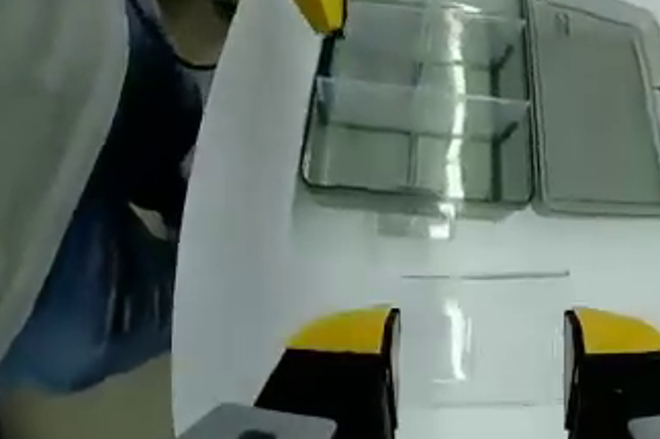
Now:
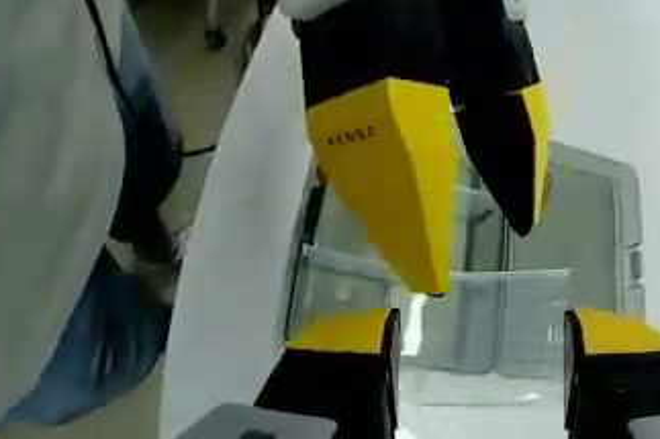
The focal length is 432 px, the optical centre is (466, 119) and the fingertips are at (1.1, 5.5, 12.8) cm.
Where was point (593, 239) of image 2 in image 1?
[621, 82]
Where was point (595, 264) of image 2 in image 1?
[626, 107]
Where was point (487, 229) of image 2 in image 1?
[512, 66]
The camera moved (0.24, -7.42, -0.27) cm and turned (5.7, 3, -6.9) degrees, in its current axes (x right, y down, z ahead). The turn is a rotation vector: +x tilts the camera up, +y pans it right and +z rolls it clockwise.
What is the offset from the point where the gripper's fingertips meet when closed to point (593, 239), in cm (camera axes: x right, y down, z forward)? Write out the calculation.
Same point in image 1: (621, 82)
Lens distortion: too large to triangulate
Estimated depth ≈ 30.8 cm
Right of the camera ≈ 9.6 cm
Down from the camera ≈ 9.1 cm
From the fingertips = (right, down, depth) - fingertips = (9.6, 9.1, 30.8) - (1.1, 5.5, 12.8) = (8.5, 3.6, 18.0) cm
Between the fingers? no
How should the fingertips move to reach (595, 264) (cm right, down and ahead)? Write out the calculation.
Same point in image 1: (626, 107)
Lens distortion: too large to triangulate
Estimated depth ≈ 30.1 cm
Right of the camera ≈ 9.6 cm
Down from the camera ≈ 10.9 cm
From the fingertips = (right, down, depth) - fingertips = (9.6, 10.9, 30.1) - (1.1, 5.5, 12.8) = (8.5, 5.4, 17.3) cm
Between the fingers? no
